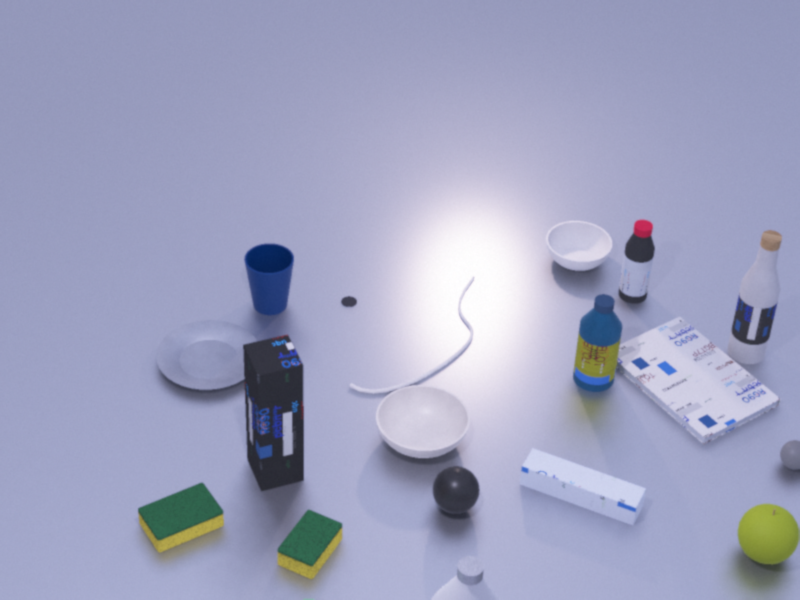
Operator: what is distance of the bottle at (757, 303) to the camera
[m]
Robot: Approx. 2.55 m.
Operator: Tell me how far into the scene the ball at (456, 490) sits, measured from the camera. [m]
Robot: Approx. 2.32 m.
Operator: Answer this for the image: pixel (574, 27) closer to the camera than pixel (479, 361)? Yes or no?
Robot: No.
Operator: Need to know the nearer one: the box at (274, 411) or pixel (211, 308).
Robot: The box at (274, 411).
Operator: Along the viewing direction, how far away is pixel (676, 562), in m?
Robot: Approx. 2.31 m.
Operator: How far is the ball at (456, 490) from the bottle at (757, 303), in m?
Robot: Approx. 0.58 m.
